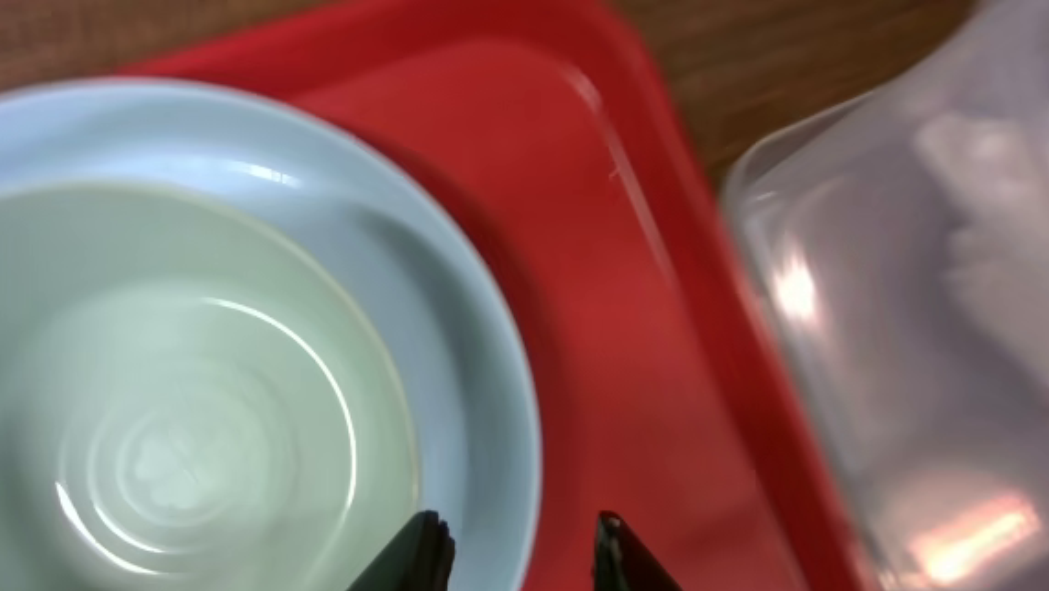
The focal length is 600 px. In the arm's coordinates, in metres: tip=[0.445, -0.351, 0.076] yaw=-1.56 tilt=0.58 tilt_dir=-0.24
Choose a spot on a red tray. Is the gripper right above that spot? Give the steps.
Red tray: at (503, 90)
Where the gripper would land: (477, 482)
Error right in the image ≈ 0.006 m
Error up in the image ≈ 0.113 m
Image right, in the arm's axes = (cos(yaw), sin(yaw)) = (cos(-1.56), sin(-1.56)) = (0.011, -1.000)
Image up, in the arm's axes = (-sin(yaw), cos(yaw)) = (1.000, 0.011)
Move = error right × image right + error up × image up = 0.006 × (0.011, -1.000) + 0.113 × (1.000, 0.011) = (0.113, -0.005) m
Goal = tip + move = (0.445, -0.351) + (0.113, -0.005) = (0.558, -0.356) m
Length of the move = √(0.113² + (-0.005)²) = 0.113 m
Lined up (within 0.02 m)? 0.113 ≥ 0.02, so no
